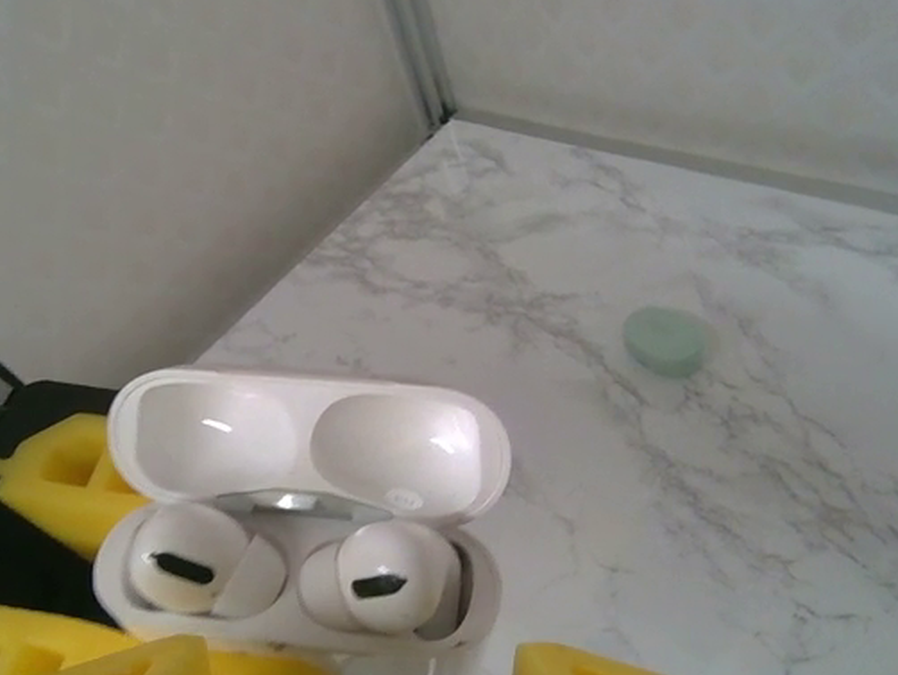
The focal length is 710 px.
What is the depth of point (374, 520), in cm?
10.6
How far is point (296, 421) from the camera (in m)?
0.103
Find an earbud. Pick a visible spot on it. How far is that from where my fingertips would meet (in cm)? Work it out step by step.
Where the fingertips would meet: at (360, 669), depth ~ 9.3 cm
Earbud: at (197, 561), depth ~ 9.8 cm
Ahead = object depth - fingertip depth = 9.8 - 9.3 = 0.5 cm
Right of the fingertips ~ -2.3 cm
Down from the fingertips ~ -1.3 cm
Straight-line distance = sqrt(ahead**2 + right**2 + down**2) = sqrt(0.5**2 + (-2.3)**2 + (-1.3)**2) = 2.7 cm
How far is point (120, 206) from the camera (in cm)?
66.4
